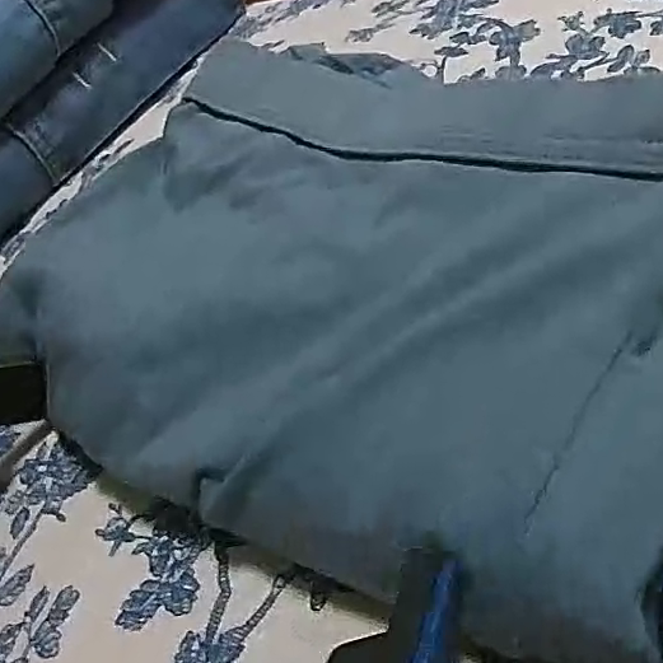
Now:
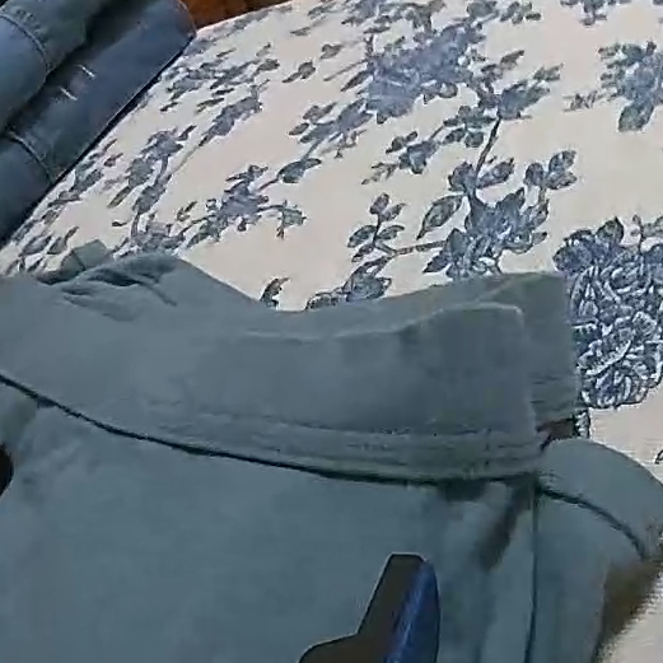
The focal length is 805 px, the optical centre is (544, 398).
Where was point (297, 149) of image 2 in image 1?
hidden
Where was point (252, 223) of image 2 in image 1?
hidden
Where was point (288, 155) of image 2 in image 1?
hidden
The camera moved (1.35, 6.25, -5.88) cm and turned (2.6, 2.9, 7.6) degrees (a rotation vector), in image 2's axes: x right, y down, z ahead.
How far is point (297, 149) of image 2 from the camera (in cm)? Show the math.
Match in image 1: hidden, so can't triangulate
Depth ≈ 28.6 cm
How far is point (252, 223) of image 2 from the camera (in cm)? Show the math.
Match in image 1: hidden, so can't triangulate
Depth ≈ 26.1 cm
